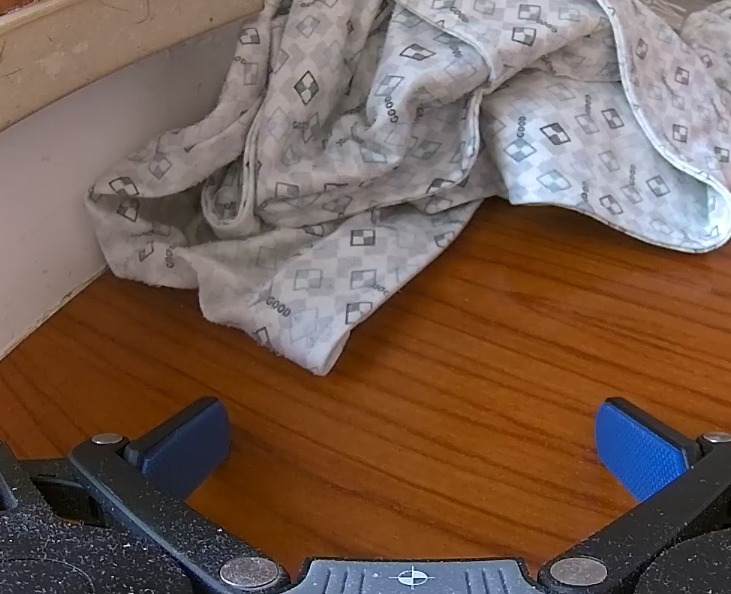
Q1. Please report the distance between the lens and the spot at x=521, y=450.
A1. 14.4 cm.

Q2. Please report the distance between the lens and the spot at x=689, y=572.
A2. 5.2 cm.

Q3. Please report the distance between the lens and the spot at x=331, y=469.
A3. 14.5 cm.

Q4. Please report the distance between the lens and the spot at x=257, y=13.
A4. 18.5 cm.

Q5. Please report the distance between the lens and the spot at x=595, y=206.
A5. 19.3 cm.

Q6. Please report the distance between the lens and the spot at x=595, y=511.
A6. 12.7 cm.

